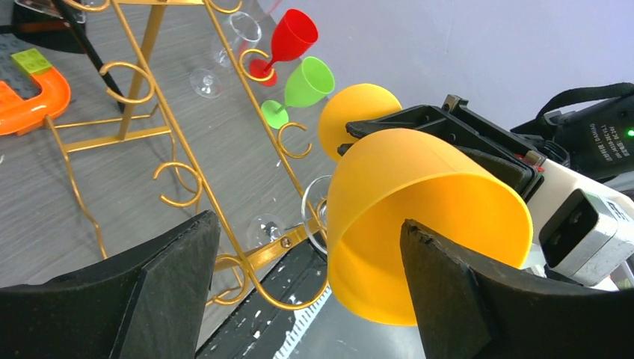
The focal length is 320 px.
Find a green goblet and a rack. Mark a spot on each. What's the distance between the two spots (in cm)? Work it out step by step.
Green goblet: pixel (311, 80), depth ≈ 67.2 cm
Rack: pixel (250, 261), depth ≈ 23.7 cm
Offset in the image plane ≈ 27.0 cm
Depth offset = 67.2 - 23.7 = 43.5 cm
Straight-line distance = sqrt(offset in the image plane^2 + depth offset^2) = sqrt(27.0^2 + 43.5^2) = 51.2 cm
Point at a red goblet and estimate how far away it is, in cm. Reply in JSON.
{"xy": [296, 34], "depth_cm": 68.6}
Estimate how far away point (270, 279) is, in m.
0.607
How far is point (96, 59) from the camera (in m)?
0.458
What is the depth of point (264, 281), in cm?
60.0
